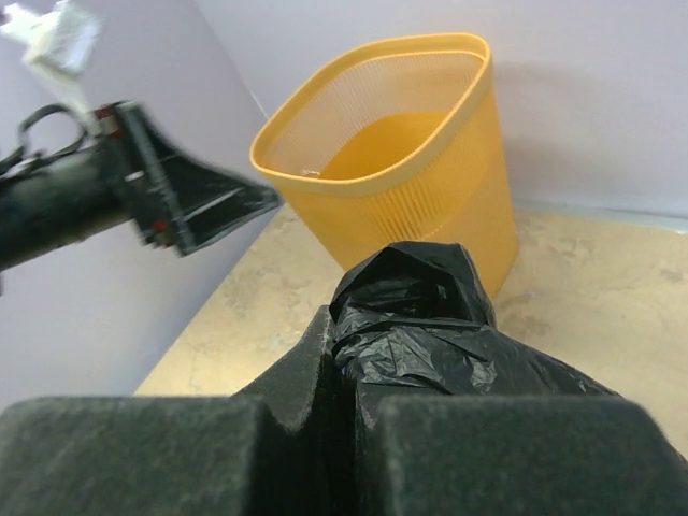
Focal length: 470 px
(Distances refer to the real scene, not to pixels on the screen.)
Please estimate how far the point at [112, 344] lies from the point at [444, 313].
83.3 cm.
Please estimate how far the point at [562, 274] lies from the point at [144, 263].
68.9 cm.
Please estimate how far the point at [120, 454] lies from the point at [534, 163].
72.9 cm.
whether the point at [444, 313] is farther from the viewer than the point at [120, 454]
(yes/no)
Yes.
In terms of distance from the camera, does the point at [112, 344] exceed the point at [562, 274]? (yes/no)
Yes.
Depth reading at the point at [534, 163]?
68.1 cm.
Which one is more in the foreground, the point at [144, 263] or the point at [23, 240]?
The point at [23, 240].
